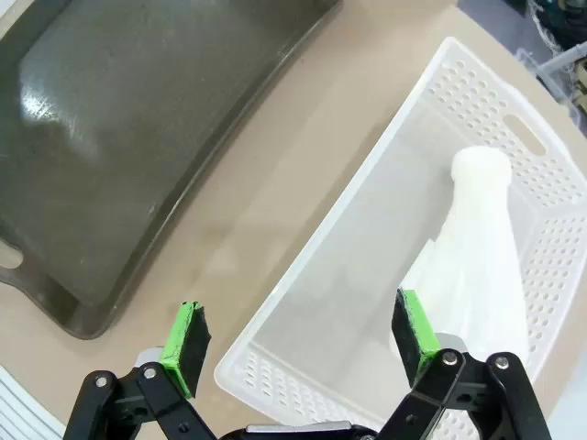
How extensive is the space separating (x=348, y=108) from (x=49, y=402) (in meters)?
0.378

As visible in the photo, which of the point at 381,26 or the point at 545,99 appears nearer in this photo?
the point at 381,26

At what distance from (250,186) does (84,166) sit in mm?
141

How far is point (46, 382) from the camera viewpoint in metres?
0.214

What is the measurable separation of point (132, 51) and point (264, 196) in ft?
0.593

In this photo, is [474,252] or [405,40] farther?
[405,40]

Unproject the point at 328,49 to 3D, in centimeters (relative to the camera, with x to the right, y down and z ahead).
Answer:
(3.0, -16.1, 26.7)

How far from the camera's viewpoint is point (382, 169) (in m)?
0.263

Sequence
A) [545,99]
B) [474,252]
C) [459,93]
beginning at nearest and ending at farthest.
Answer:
[474,252] < [459,93] < [545,99]

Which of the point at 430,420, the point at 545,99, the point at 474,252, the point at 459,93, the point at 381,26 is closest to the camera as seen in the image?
the point at 430,420

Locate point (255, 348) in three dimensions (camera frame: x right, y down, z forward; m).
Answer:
(-0.030, 0.091, 0.239)

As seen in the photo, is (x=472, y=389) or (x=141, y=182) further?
(x=141, y=182)

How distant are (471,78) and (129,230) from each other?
0.963ft

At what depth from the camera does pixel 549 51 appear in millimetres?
1372

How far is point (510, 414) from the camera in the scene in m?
0.063

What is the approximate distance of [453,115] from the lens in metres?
0.267

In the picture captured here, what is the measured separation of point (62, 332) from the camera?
0.726 feet

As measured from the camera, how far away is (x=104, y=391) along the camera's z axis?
0.250ft

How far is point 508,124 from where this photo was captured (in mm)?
255

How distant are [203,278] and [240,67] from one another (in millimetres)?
174

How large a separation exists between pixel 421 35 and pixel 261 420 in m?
0.393

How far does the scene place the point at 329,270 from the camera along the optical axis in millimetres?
251

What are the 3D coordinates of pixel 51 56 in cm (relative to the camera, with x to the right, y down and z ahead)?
(-23.9, -16.9, 23.0)
